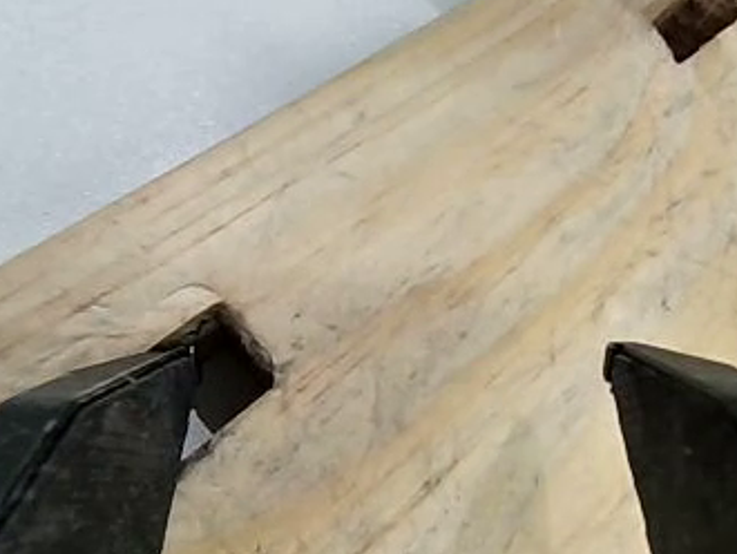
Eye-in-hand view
In three-dimensional space, how far apart are the surface at <12, 358> and the surface at <387, 137>? Answer in inches. Roughly is fine.
Roughly 3 inches.
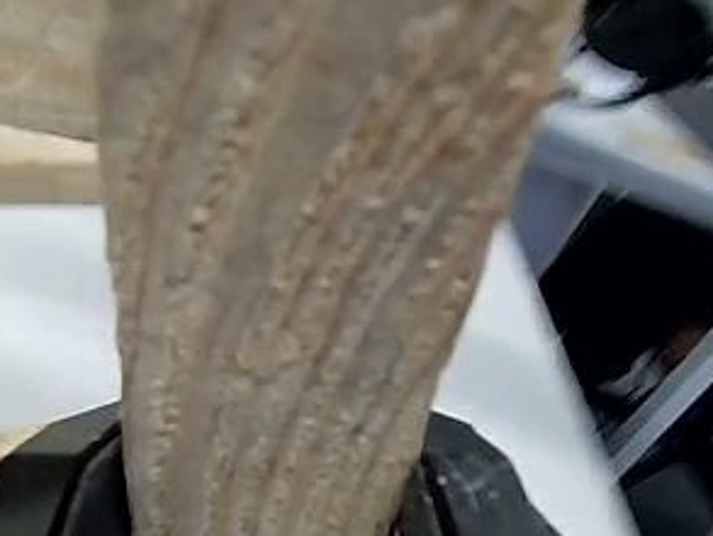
In three-dimensional space, how far apart are the surface at <466, 503> and the surface at <205, 391>? Answer in inches. Roughly is fine.
Roughly 1 inch.
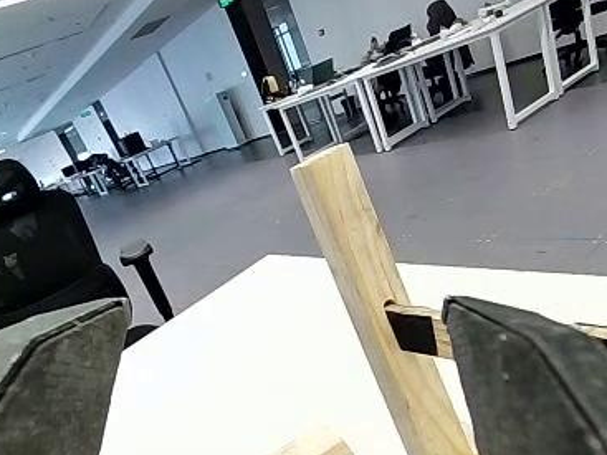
In three-dimensional space, how far apart are the black office chair at <14, 268> and the surface at <338, 156>? Answer in inches. Roughly is fine.
Roughly 61 inches.
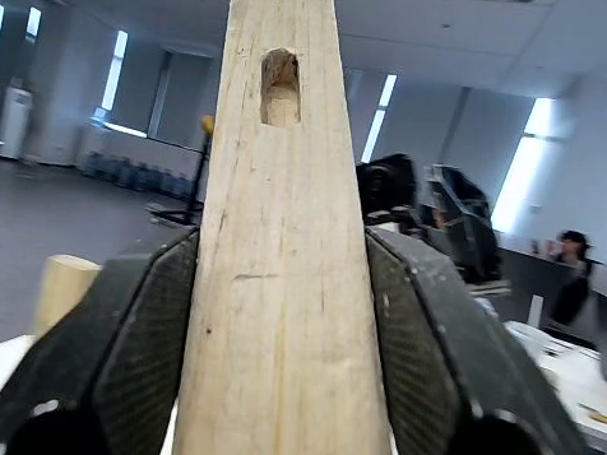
In three-dimensional space, how far apart are the surface at <375, 254> and the surface at <253, 64>? Answer in inches. Roughly is fine.
Roughly 3 inches.
